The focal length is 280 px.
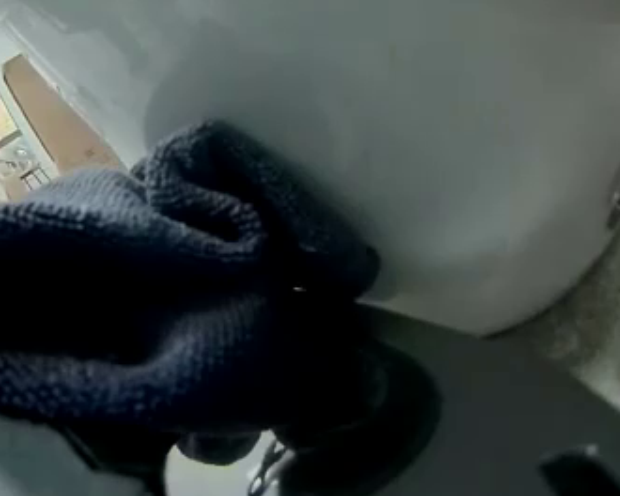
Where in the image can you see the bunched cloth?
(117, 292)

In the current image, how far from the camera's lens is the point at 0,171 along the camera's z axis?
190.9 cm

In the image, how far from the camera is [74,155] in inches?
30.74

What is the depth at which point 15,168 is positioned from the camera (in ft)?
7.611

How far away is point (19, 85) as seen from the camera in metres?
0.557

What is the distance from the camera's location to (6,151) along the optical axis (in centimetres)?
248.9

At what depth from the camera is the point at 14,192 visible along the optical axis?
2077 mm
